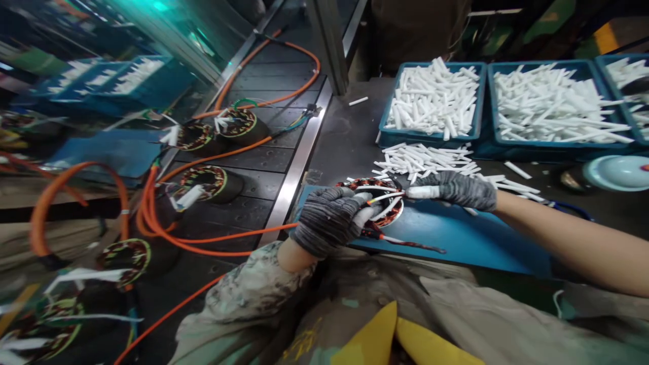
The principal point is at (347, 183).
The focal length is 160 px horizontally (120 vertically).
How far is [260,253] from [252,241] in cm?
21.3

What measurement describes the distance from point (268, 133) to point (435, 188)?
1.651 ft

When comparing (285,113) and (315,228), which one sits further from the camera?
(285,113)

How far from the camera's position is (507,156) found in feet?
1.22

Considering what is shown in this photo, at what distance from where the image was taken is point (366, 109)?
1.602ft

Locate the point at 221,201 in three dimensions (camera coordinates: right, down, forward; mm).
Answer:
(-349, 68, 441)

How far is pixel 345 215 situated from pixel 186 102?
0.88 metres

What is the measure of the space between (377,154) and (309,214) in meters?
0.29

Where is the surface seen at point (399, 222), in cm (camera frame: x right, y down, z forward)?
(11.9, 11.6, 35.7)

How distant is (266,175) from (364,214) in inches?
13.91

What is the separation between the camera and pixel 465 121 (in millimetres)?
327

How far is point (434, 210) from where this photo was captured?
34.9 centimetres

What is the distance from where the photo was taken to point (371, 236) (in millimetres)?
221

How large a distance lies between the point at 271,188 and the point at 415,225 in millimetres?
383

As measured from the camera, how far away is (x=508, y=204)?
206 mm

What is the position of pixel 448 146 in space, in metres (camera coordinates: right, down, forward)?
(0.226, -0.109, 0.352)

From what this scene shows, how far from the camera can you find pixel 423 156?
0.36 metres

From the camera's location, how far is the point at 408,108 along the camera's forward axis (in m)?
0.34

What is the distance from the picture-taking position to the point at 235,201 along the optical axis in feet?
1.44
